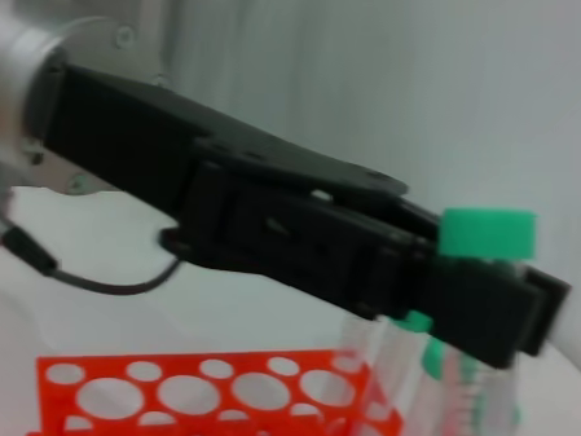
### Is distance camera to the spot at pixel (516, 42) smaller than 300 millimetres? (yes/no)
no

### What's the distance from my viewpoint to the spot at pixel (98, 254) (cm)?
53.3 centimetres

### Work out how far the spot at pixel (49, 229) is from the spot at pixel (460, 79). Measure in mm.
366 millimetres

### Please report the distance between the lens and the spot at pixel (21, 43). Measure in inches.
9.1 inches

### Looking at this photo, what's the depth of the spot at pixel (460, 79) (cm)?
68.3 centimetres

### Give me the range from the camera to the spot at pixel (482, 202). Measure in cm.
65.3 centimetres

